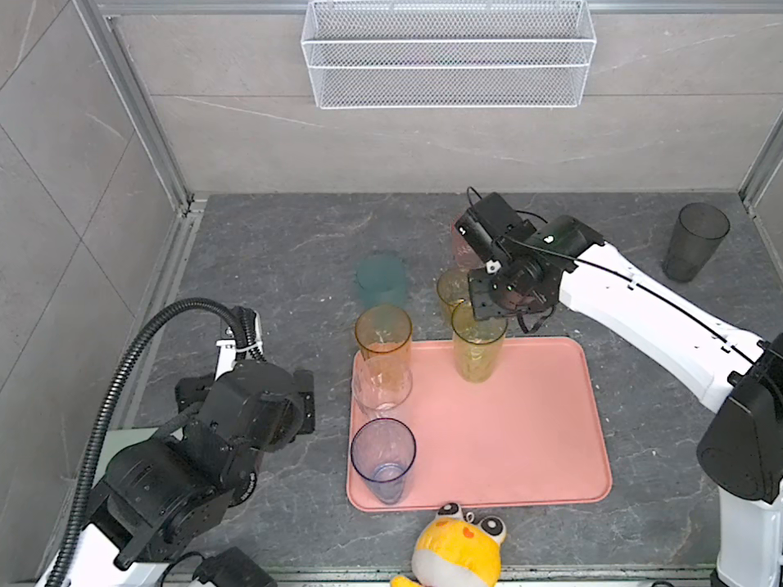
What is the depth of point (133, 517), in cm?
43.8
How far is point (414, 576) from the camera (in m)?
0.756
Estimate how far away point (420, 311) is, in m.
1.059
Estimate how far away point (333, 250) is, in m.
1.146
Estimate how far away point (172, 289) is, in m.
1.107
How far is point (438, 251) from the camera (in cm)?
114.5
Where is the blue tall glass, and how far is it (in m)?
(385, 454), 0.795 m
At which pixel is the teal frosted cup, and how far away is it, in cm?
(373, 274), 97.7 cm
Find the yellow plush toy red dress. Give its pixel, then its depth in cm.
(456, 557), 72.7 cm
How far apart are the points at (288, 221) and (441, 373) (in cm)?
45.9
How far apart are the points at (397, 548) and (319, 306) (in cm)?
43.2
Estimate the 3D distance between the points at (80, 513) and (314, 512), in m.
0.454
